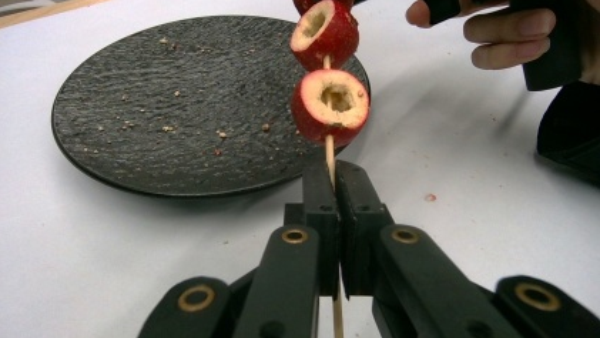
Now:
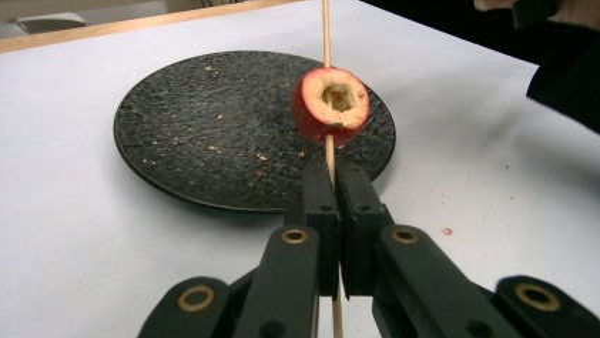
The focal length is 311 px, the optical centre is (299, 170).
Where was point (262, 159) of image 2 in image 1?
[222, 135]
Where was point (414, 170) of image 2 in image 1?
[394, 132]
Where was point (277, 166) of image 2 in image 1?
[238, 141]
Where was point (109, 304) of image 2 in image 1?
[50, 312]
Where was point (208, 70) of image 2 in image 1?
[164, 42]
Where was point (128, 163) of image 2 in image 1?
[67, 154]
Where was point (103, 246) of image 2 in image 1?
[46, 247]
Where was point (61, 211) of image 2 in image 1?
[1, 214]
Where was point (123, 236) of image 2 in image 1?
[69, 234]
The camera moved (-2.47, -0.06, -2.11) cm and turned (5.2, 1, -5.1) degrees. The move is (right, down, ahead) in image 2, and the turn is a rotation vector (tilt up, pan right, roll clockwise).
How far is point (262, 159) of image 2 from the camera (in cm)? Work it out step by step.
Match in image 1: (222, 135)
Lens distortion: small
With the camera's turn undone = (222, 135) rotated by (-5.2, -1, 5.1) degrees = (219, 156)
Parallax in x = 219 - 262 = -43 px
Pixels from centre = 219 - 299 = -80 px
Depth = (focal length * move right - pixels from centre * move ahead) / parallax = (311 * (-2.47) - (-80) * (-2.11)) / (-43) = (-768.17 - 168.8) / (-43) = -936.97 / (-43) = 21.8 cm
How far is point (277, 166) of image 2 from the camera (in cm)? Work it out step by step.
Match in image 1: (238, 141)
Lens distortion: small
With the camera's turn undone = (238, 141) rotated by (-5.2, -1, 5.1) degrees = (234, 164)
Parallax in x = 234 - 277 = -43 px
Pixels from centre = 234 - 299 = -65 px
Depth = (focal length * move right - pixels from centre * move ahead) / parallax = (311 * (-2.47) - (-65) * (-2.11)) / (-43) = (-768.17 - 137.15) / (-43) = -905.32 / (-43) = 21.1 cm
